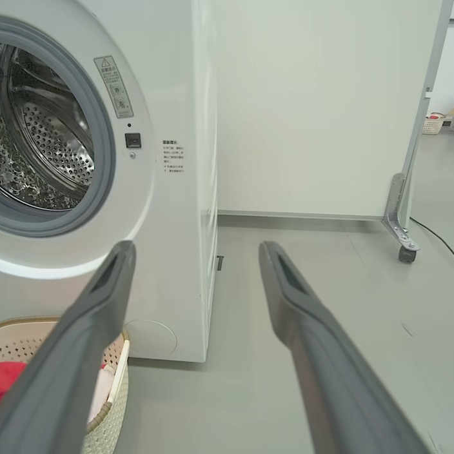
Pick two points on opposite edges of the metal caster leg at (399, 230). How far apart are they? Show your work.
Real size ~ 23.5 cm
Endpoints: (391, 186), (406, 262)
Size in pixels = sqrt((406 - 391)**2 + (262 - 186)**2) = 77 px
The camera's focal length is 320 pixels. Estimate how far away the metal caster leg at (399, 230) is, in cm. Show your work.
Distance from the camera = focal length * real size / size in pixels = 320 * 23.5 / 77 = 97.7 cm
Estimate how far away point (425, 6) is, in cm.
73.6
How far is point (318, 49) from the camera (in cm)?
82.1
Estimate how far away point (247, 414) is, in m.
0.530
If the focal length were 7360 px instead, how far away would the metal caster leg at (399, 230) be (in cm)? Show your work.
Distance from the camera = focal length * real size / size in pixels = 7360 * 23.5 / 77 = 2246.2 cm
